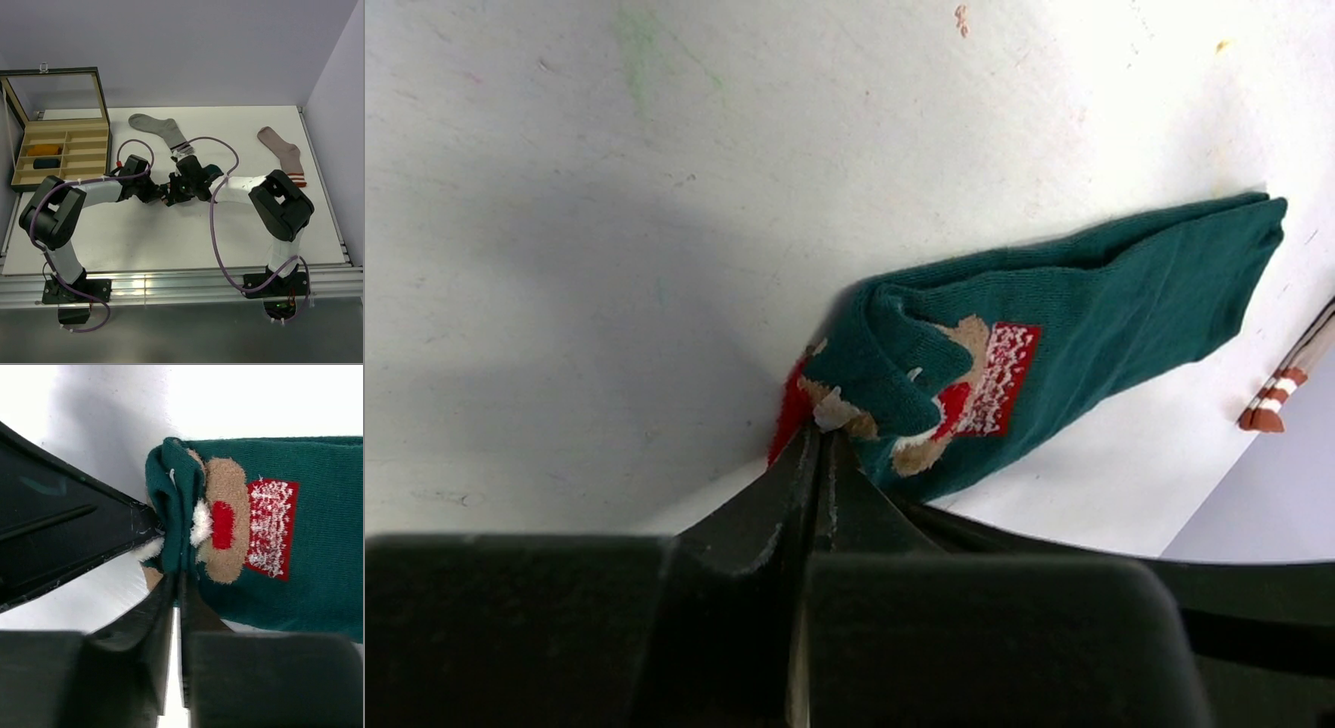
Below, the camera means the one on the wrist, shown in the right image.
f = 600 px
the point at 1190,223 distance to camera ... 21.0 centimeters.
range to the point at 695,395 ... 12.9 centimeters.
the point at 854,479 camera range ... 10.4 centimeters.
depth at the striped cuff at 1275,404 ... 48.0 centimeters.
